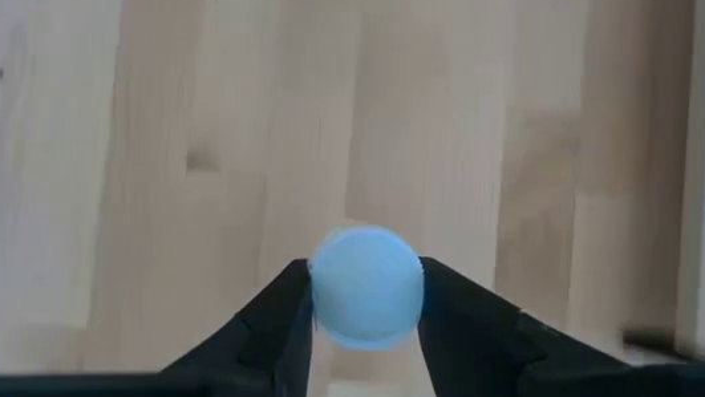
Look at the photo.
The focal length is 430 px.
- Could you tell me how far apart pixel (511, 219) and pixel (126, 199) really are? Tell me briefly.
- Around 23.0cm.
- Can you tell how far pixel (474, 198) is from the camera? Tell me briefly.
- Roughly 26.4cm.
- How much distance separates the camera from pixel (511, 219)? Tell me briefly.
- Depth: 26.6cm.
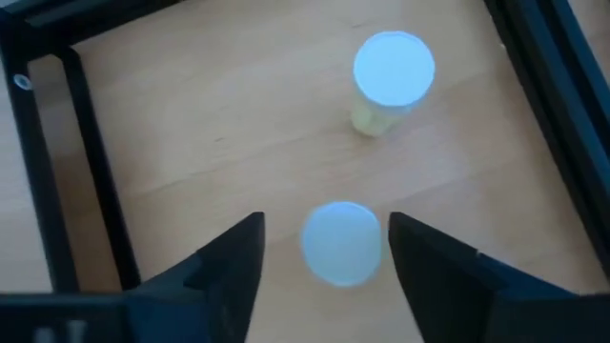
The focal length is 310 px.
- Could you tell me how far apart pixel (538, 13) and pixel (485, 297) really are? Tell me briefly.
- Around 14.0cm.
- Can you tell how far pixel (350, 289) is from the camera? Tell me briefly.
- Roughly 15.4cm.
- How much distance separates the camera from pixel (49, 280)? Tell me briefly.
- Depth: 12.2cm.
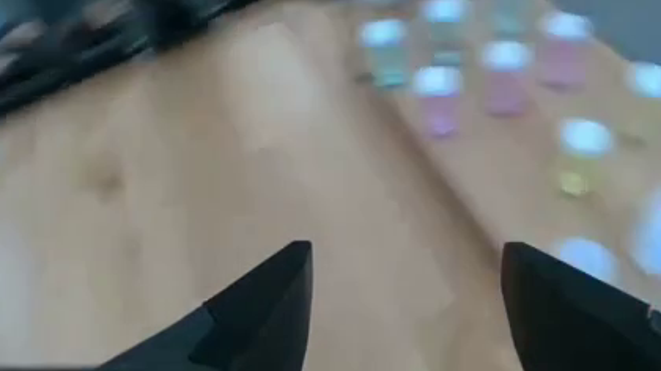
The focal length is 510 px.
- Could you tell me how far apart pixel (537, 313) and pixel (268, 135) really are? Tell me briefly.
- Around 47.1cm.
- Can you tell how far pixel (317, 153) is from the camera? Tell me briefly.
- Roughly 51.1cm.
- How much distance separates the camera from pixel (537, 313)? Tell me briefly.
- Depth: 8.6cm.
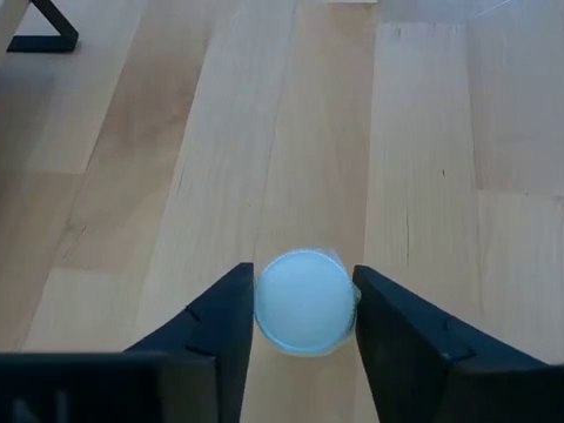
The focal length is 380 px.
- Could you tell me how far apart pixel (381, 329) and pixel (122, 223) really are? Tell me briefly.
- Around 13.8cm.
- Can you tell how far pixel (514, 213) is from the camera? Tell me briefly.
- Roughly 16.4cm.
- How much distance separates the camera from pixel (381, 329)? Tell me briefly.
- Depth: 8.2cm.
